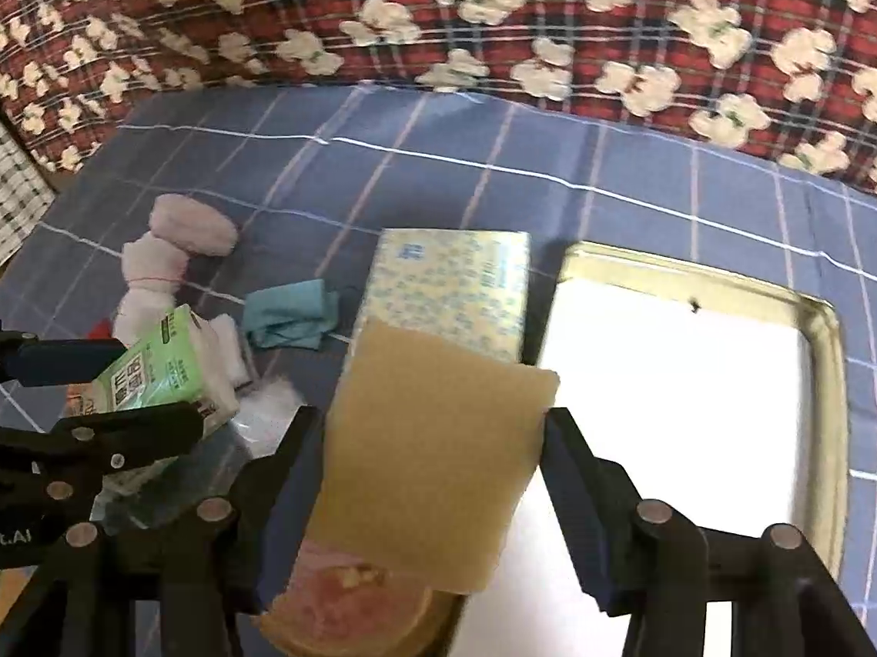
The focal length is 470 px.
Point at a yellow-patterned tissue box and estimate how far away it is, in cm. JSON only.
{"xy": [447, 289], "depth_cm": 26.0}
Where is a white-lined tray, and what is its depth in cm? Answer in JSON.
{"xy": [833, 381], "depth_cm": 20.9}
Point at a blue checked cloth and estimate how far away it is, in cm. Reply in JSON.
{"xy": [656, 166], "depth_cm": 37.1}
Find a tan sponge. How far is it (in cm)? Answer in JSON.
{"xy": [425, 449], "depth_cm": 11.3}
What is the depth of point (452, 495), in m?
0.108
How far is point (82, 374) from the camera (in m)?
0.156
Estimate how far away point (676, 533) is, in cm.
6.6
